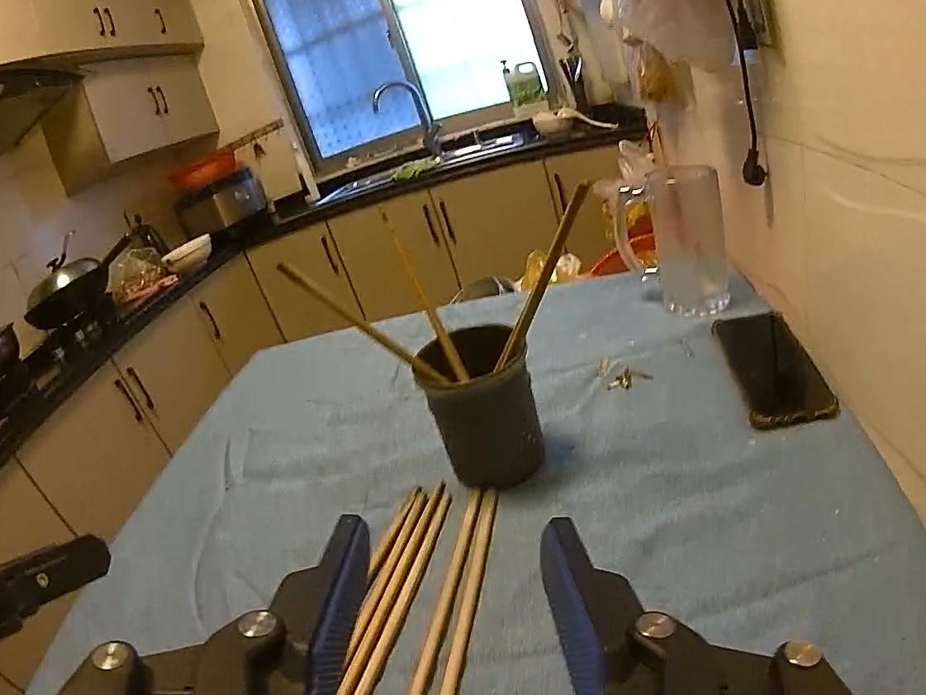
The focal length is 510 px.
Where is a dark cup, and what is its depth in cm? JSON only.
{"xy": [486, 417], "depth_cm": 33.8}
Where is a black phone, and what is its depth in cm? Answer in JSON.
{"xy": [784, 391], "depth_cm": 34.7}
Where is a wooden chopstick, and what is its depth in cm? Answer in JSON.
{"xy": [426, 373], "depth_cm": 34.9}
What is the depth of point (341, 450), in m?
0.471
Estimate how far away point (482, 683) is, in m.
0.246
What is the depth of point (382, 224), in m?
1.577
